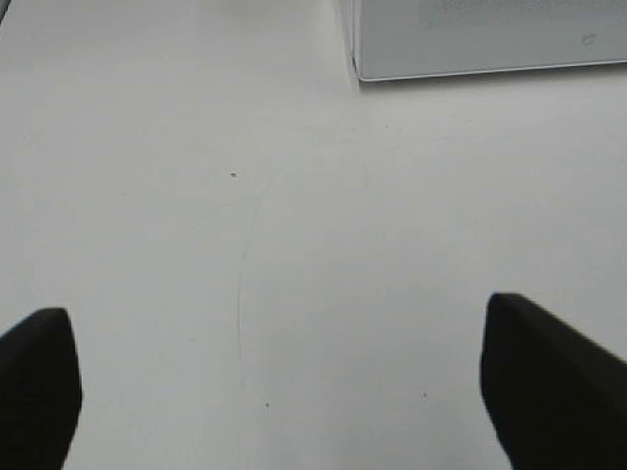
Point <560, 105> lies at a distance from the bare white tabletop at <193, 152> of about 30 cm.
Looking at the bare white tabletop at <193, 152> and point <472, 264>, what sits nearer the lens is point <472, 264>.
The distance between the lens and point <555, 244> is 44 cm.
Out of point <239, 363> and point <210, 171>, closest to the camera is point <239, 363>.
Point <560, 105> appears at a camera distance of 52 cm.
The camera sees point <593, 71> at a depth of 55 cm.
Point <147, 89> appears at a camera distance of 57 cm.
